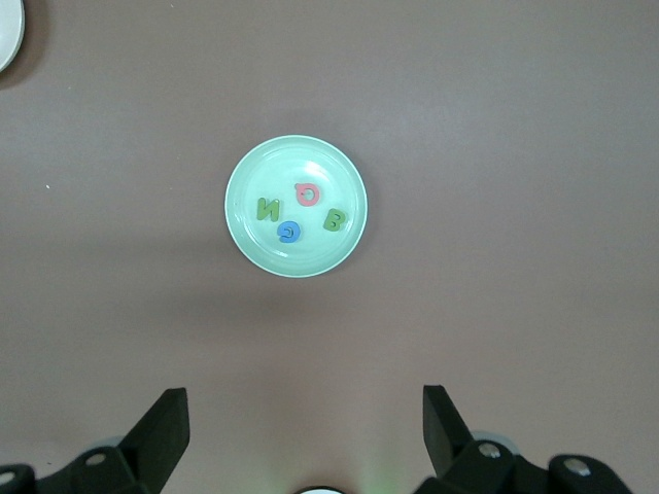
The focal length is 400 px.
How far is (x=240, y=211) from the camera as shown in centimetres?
56.8

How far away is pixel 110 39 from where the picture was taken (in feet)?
1.772

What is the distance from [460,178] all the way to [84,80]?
54.6 centimetres

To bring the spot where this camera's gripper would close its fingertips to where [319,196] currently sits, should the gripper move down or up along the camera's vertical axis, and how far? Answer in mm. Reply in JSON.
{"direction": "up", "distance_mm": 135}

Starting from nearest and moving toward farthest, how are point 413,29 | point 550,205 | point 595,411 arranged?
1. point 413,29
2. point 550,205
3. point 595,411

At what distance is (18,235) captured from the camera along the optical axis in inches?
23.33

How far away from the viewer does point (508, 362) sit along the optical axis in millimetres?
619

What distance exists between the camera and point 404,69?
542mm

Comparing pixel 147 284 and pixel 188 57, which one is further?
pixel 147 284

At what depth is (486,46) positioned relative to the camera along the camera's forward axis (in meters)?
0.535

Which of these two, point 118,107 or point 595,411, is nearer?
point 118,107

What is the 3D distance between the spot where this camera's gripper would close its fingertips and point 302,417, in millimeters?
523

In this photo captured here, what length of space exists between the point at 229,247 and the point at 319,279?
0.142 m

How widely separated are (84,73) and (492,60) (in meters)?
0.562

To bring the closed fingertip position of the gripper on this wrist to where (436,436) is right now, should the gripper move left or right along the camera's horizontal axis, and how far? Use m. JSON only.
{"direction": "right", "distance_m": 0.045}

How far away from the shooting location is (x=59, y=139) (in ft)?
1.855

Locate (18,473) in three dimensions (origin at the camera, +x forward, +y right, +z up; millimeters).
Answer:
(97, -77, -55)

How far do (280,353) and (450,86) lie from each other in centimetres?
46.2

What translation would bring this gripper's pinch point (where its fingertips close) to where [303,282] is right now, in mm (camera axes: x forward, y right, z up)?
(435, -32, 9)

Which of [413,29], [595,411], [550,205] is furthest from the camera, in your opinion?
[595,411]

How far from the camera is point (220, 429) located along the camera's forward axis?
64.7cm

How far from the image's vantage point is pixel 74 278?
604 mm

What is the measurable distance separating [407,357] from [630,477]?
429mm

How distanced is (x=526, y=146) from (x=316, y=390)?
0.481 m

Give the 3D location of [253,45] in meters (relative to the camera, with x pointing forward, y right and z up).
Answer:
(0.539, -0.106, 0.277)

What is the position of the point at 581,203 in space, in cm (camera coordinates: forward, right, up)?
(57.1, 36.1, 6.6)

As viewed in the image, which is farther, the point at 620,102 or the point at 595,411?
the point at 595,411
